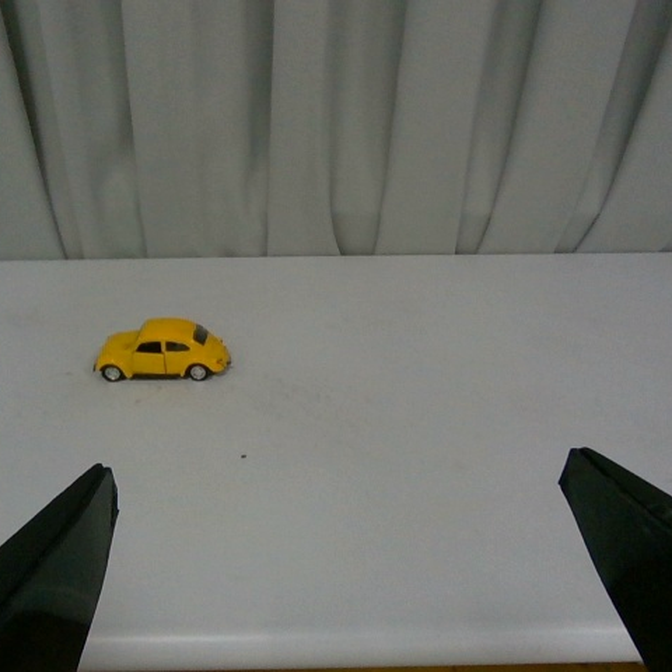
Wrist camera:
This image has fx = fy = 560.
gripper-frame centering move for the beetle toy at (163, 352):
Left by 0.099 m, down by 0.172 m.
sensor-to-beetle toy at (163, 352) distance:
0.468 m.
